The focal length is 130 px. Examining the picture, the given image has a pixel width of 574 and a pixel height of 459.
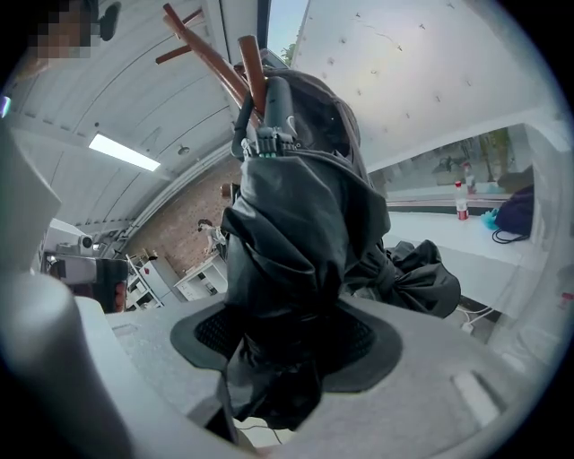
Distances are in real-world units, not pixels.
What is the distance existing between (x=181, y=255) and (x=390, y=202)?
385.1 centimetres

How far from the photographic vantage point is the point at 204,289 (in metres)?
2.622

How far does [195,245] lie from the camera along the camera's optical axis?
8.975ft

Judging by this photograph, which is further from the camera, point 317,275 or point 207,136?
point 207,136

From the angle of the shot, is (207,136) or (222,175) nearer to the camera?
(207,136)

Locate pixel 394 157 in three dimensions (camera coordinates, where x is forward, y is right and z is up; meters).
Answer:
(0.726, 0.763, 0.478)

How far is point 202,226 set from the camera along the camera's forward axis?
2.616 metres

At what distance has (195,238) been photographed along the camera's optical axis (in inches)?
107.44

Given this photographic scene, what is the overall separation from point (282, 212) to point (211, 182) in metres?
3.252

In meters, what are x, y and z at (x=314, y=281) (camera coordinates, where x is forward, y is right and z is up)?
(0.074, 0.017, -0.032)

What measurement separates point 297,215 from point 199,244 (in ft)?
10.863

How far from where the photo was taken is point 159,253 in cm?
260.8

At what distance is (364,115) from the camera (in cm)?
70.8

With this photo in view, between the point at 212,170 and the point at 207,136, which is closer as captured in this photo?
the point at 207,136

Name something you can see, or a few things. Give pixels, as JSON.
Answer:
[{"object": "peg", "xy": [252, 67]}, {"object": "folded black umbrella", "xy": [291, 243]}]

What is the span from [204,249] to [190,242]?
0.387 metres

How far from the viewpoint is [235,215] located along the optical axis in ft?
0.255

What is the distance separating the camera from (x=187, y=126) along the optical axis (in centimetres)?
161.4
